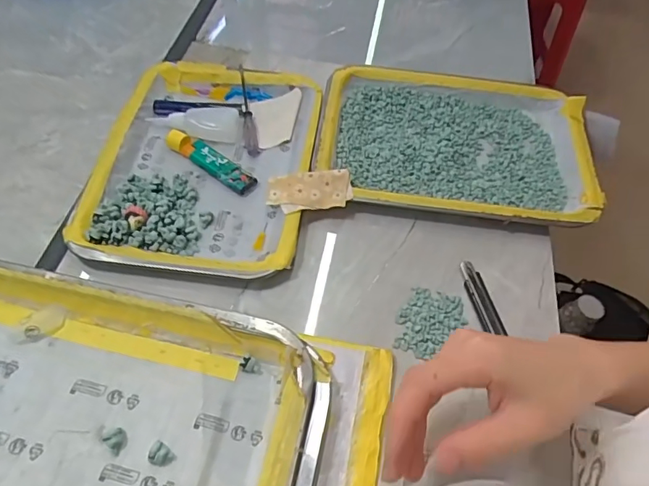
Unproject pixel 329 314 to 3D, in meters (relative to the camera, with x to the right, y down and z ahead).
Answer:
(0.004, 0.058, 0.399)

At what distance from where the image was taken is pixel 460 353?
257 millimetres

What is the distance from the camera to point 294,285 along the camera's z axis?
41.2 centimetres

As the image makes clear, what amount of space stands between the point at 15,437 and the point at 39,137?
31.8cm

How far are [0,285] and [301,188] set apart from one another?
0.246 meters

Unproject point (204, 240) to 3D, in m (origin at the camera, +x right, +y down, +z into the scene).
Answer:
(-0.104, -0.002, 0.432)

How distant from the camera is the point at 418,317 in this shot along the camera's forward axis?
393mm

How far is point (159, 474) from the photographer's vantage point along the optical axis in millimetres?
309

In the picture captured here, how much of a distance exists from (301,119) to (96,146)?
0.685ft

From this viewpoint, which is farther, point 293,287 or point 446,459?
point 293,287

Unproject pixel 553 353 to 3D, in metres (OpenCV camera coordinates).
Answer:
(0.128, 0.062, 0.278)

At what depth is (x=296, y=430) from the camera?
1.036 ft

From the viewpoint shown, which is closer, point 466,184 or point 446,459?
point 446,459

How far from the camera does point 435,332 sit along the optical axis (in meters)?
0.386

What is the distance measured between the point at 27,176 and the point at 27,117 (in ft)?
0.325

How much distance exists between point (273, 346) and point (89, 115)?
0.352 meters

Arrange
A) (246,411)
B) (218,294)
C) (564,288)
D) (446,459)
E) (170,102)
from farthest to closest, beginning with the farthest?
(564,288)
(170,102)
(218,294)
(246,411)
(446,459)

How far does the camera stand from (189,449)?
318 mm

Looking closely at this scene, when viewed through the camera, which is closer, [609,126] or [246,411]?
[246,411]

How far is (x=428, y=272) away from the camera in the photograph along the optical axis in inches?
16.62

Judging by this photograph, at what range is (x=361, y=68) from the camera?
56.4 cm

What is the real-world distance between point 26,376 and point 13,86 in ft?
1.241

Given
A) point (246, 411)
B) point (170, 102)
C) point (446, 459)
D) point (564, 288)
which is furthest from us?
point (564, 288)
